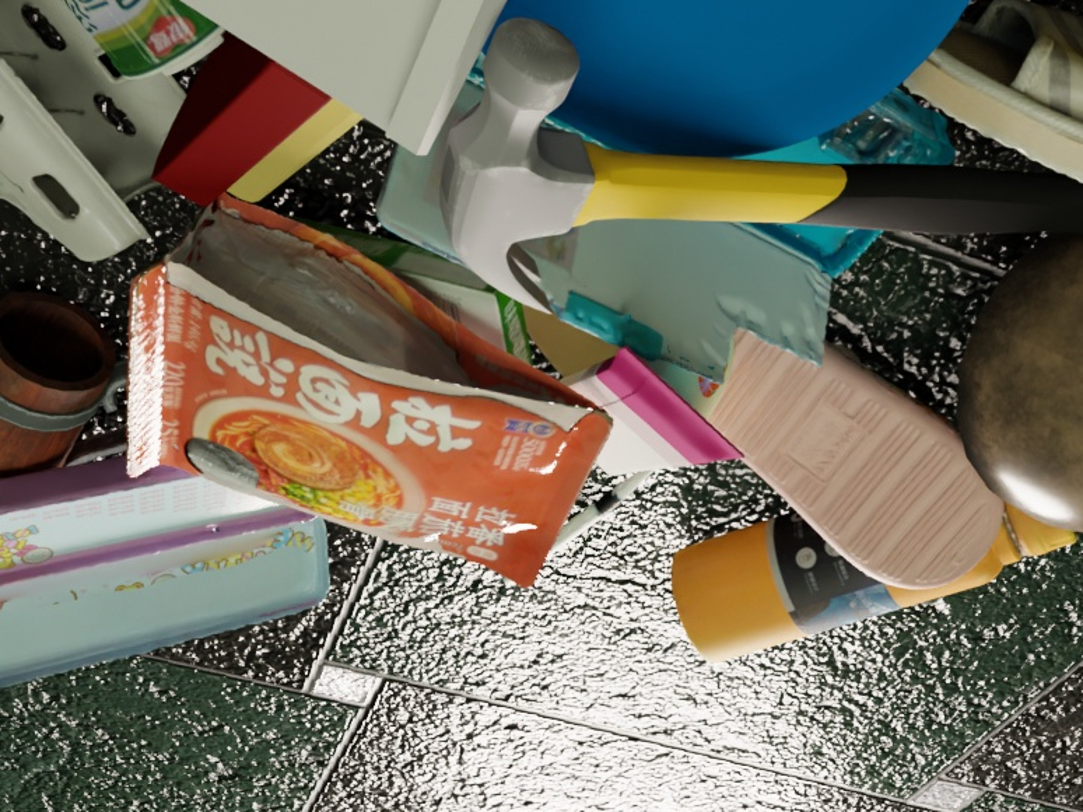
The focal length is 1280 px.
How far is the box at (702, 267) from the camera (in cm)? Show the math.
Edge pixels: (377, 220), (954, 154)
Actual span across the view ≈ 25.9 cm
Apparent span = √((954 - 377)² + (220 - 154)²) = 581 px
Distance from the camera = focal length × actual span / apparent span = 1280 × 25.9 / 581 = 57.1 cm
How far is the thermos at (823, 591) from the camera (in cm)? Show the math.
Edge pixels: (690, 643), (1075, 533)
Actual span across the view ≈ 24.3 cm
Apparent span = √((1075 - 690)² + (643 - 533)²) = 400 px
Distance from the camera = focal length × actual span / apparent span = 1280 × 24.3 / 400 = 77.8 cm
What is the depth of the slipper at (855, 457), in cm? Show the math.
Edge pixels: (734, 336), (974, 566)
Actual span across the view ≈ 18.1 cm
Apparent span = √((974 - 734)² + (566 - 336)²) = 332 px
Distance from the camera = focal length × actual span / apparent span = 1280 × 18.1 / 332 = 69.8 cm
